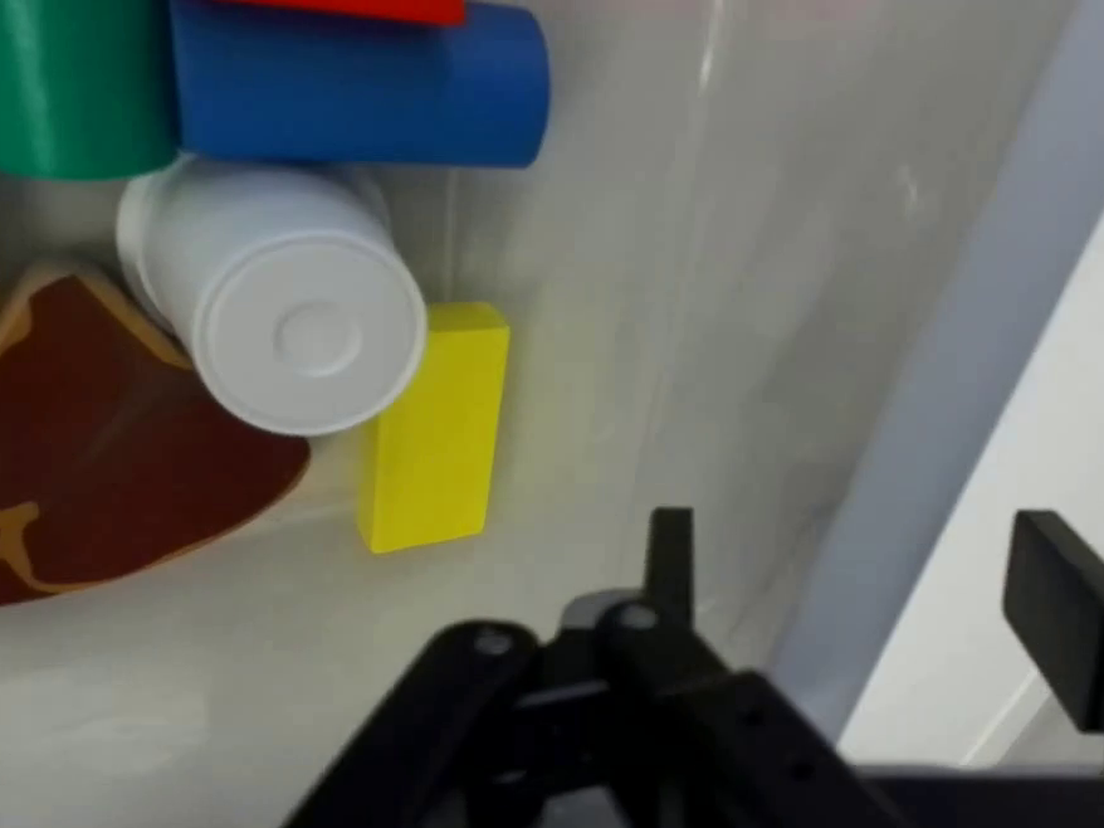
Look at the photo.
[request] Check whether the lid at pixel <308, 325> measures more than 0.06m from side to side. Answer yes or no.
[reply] No
